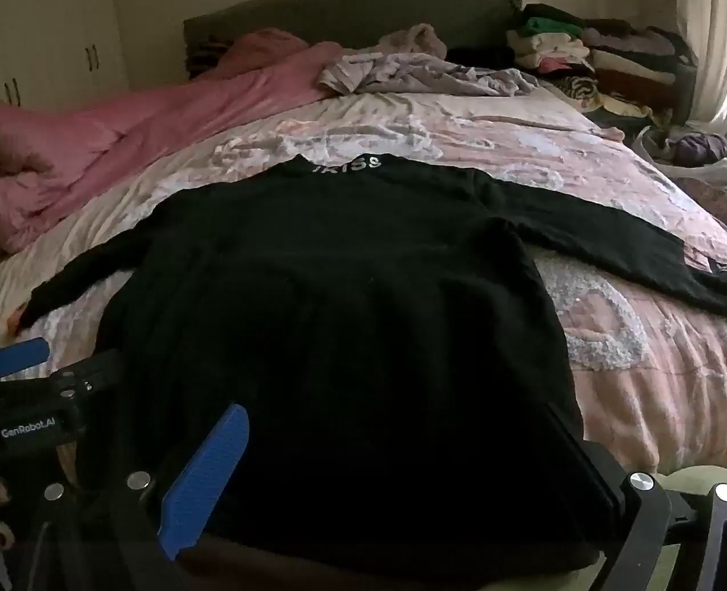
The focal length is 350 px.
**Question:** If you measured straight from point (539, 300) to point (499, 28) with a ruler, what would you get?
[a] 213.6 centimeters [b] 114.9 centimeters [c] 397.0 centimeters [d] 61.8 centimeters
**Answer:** [a]

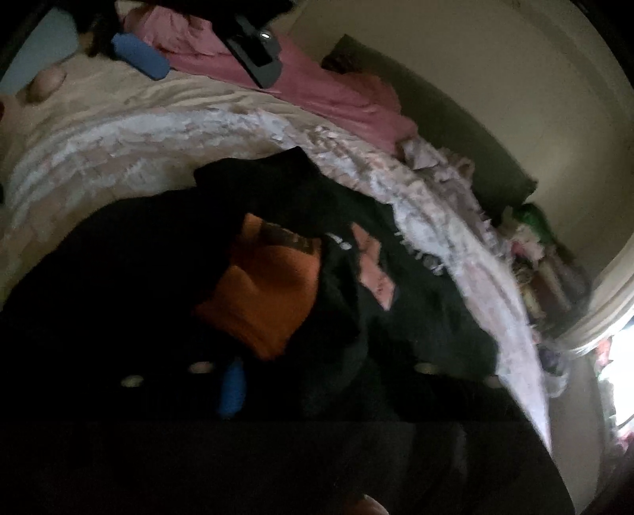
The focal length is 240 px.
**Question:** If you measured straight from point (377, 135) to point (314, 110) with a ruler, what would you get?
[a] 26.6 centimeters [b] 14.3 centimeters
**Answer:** [a]

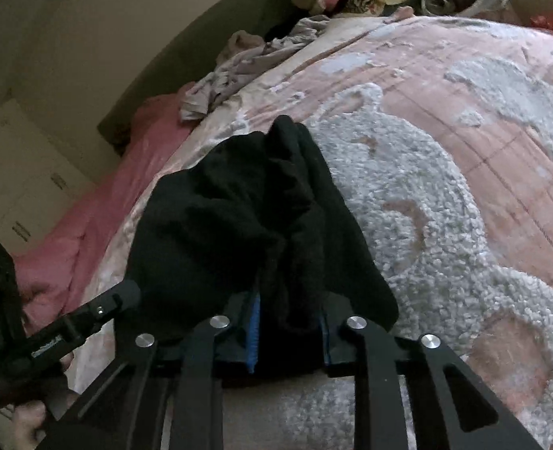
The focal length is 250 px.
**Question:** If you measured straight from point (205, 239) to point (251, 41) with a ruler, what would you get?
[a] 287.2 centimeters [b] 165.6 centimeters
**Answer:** [b]

